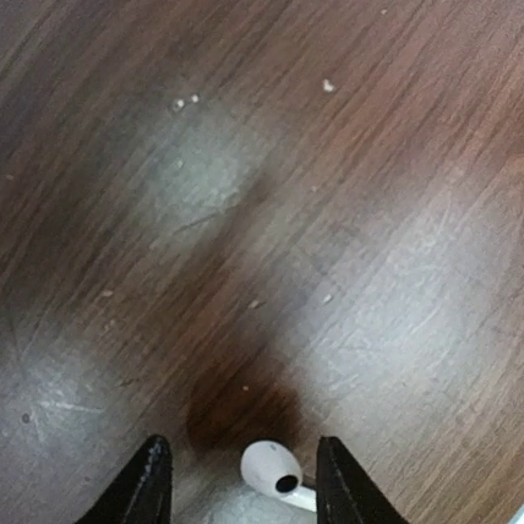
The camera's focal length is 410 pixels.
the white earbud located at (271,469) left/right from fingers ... right by 7 millimetres
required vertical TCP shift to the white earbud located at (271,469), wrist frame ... down by 11 millimetres
